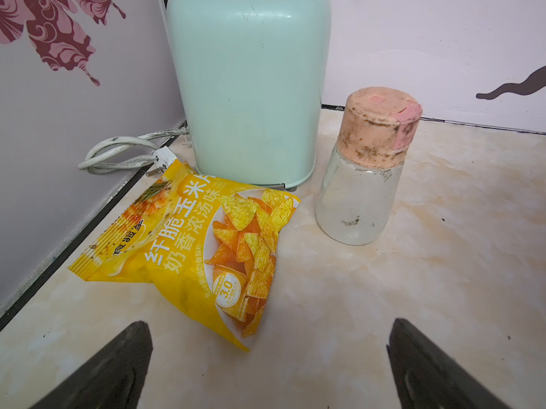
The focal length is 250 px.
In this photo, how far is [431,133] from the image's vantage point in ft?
1.129

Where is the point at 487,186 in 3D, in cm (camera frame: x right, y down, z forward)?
(23.3, -1.9, 27.8)

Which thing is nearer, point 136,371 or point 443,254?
point 136,371

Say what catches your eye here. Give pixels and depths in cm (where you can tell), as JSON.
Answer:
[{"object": "white cord", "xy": [105, 157]}, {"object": "yellow snack bag", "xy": [207, 247], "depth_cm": 17.3}, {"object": "pink-lidded jar", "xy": [360, 183], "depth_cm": 18.1}]

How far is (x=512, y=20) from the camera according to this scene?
1.027 feet

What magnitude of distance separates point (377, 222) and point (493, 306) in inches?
3.94

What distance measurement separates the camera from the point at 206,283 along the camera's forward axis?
0.166 m

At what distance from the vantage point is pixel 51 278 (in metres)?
0.196

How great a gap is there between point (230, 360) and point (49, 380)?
11.2 cm

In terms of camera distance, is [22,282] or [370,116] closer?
[370,116]

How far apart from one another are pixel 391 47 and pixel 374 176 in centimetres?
28.6

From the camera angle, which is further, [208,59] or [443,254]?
[443,254]

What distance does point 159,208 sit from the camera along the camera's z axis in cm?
19.5

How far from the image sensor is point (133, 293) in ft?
0.626

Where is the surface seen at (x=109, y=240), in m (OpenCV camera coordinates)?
(-0.123, 0.025, 0.184)

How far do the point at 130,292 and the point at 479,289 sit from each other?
0.889 ft

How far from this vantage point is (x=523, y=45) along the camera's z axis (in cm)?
32.7

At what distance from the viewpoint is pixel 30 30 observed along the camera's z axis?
0.211 meters
